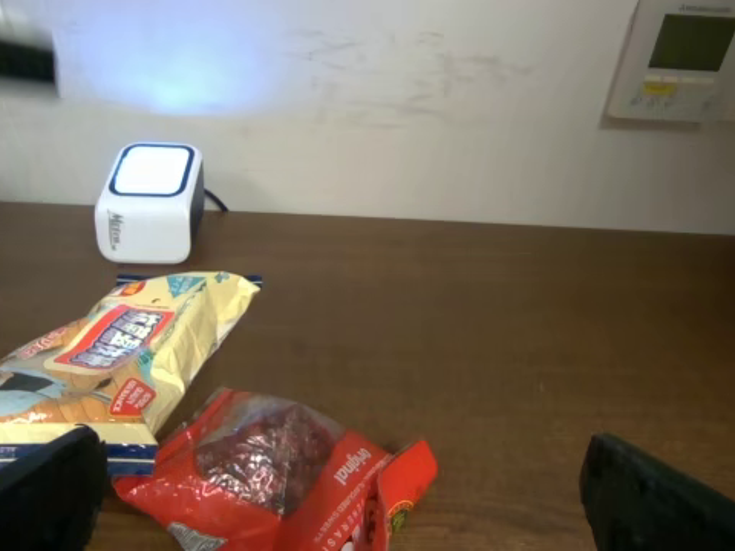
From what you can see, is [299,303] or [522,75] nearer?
[299,303]

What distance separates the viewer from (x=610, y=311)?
0.48m

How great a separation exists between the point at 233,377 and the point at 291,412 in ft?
0.28

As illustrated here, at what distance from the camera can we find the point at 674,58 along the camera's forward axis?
541 millimetres

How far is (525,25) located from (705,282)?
33.7 centimetres

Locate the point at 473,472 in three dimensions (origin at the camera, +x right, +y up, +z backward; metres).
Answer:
(0.064, -0.119, -0.303)

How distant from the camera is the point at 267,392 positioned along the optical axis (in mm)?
345

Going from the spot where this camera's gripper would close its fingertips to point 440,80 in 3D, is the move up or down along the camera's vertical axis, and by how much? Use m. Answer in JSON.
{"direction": "up", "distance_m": 0.251}

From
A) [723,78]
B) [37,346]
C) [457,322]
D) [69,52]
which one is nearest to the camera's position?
[37,346]

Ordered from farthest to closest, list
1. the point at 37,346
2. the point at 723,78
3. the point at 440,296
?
the point at 723,78
the point at 440,296
the point at 37,346

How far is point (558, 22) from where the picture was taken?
0.53m

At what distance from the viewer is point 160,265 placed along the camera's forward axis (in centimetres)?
48.3

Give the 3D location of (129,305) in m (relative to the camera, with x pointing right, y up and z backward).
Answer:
(-0.171, -0.021, -0.347)

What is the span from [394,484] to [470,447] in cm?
8.9

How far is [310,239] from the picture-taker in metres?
0.57

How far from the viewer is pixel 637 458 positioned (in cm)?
8.2

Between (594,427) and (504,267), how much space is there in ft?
0.75

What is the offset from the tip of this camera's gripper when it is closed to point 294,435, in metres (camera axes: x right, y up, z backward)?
(-0.035, -0.054, -0.177)

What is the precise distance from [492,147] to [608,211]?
182mm

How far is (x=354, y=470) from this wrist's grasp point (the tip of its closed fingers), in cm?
16.9

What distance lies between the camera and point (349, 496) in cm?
24.0

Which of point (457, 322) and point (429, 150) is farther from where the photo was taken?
point (429, 150)

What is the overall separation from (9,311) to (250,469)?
0.29m

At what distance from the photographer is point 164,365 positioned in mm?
301

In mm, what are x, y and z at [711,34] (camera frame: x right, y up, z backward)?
(356, 250, -529)

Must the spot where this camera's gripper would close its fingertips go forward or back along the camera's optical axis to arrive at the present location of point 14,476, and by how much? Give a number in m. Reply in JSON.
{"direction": "back", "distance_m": 0.026}
